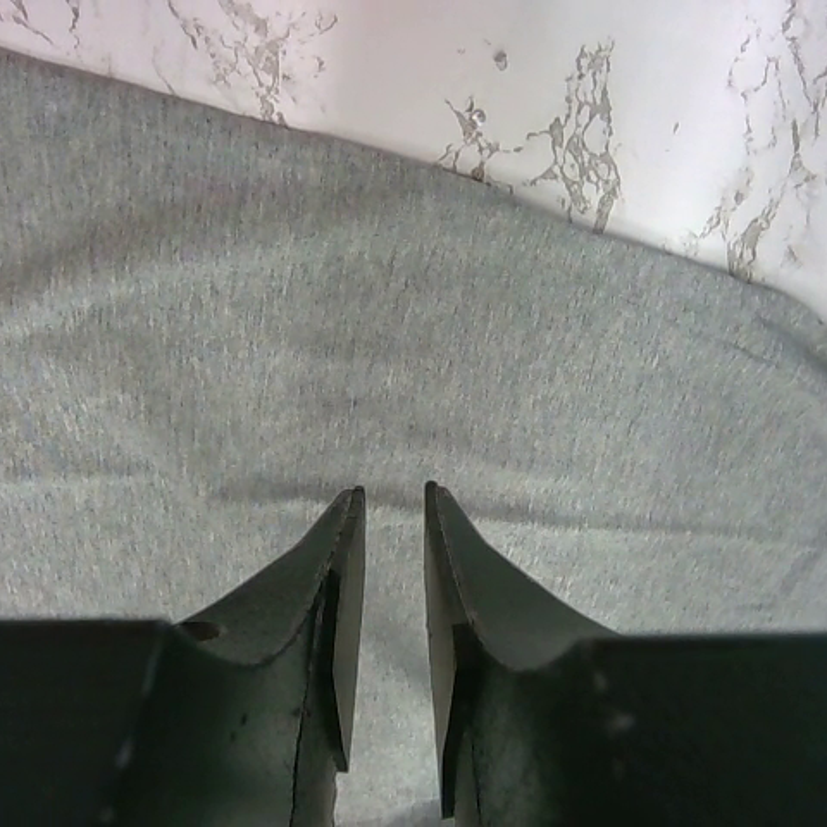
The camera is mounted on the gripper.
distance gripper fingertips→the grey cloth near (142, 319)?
11.7 cm

